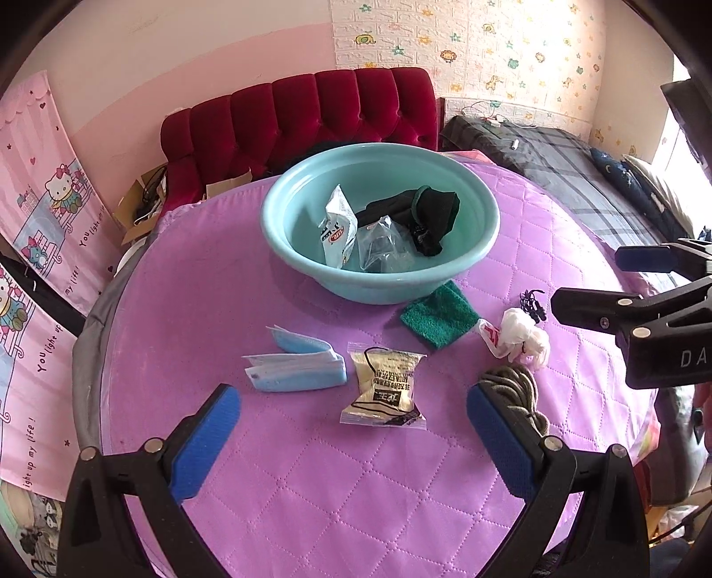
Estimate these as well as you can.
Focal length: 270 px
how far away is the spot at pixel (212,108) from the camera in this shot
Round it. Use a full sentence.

From the lens, the spot at pixel (212,108) is about 81 centimetres away.

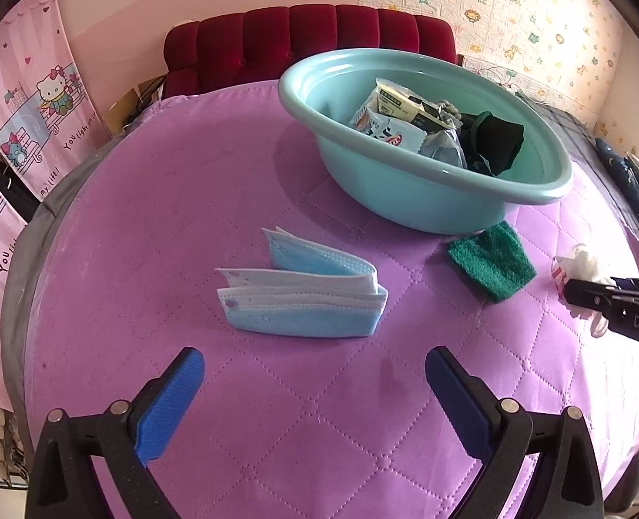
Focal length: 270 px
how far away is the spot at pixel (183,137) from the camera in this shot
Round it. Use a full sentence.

From the lens, the spot at pixel (183,137) is about 29 centimetres away.

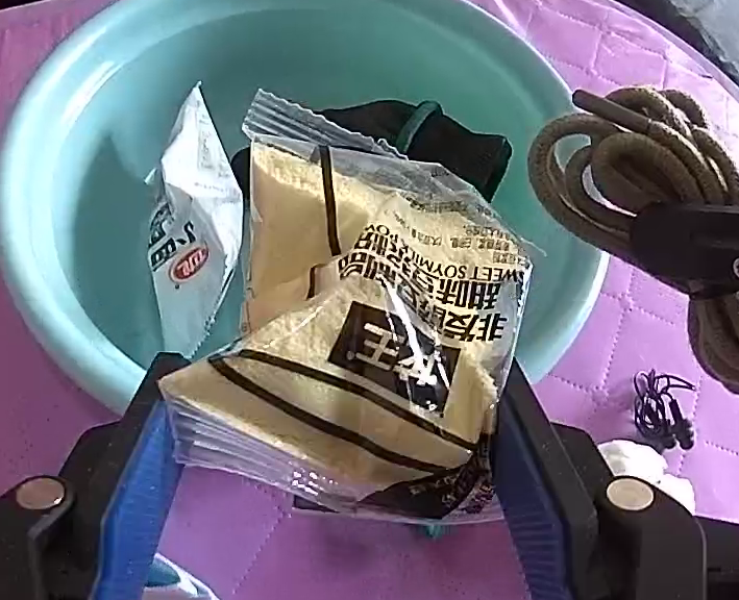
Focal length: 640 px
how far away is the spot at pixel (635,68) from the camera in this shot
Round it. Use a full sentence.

From the lens, the spot at pixel (635,68) is about 45 centimetres away.

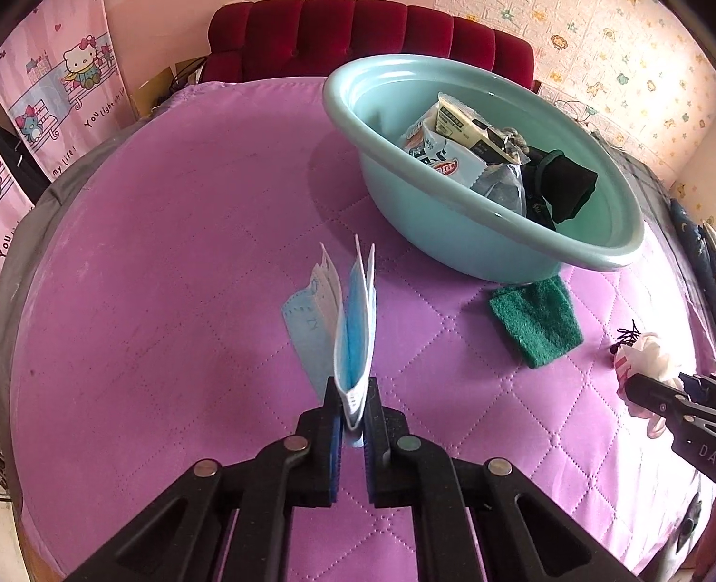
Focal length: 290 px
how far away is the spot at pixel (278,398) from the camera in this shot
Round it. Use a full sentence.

From the lens, the spot at pixel (278,398) is about 16 centimetres away.

